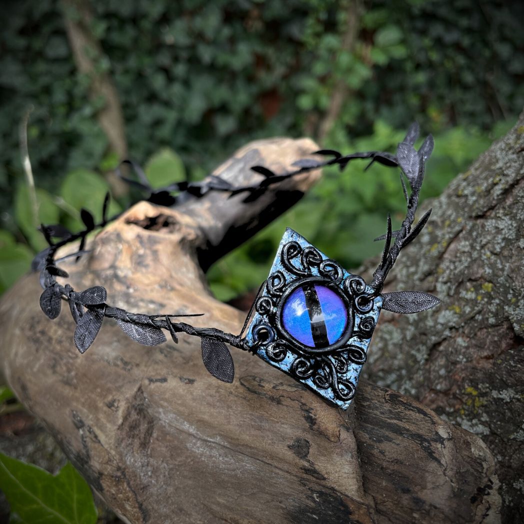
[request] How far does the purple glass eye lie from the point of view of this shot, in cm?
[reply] It's about 29.2 cm away.
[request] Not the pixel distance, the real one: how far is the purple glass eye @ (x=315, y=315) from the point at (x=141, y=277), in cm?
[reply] Best guess: 9.7 cm.
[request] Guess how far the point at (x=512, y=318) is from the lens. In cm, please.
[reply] About 31.4 cm.
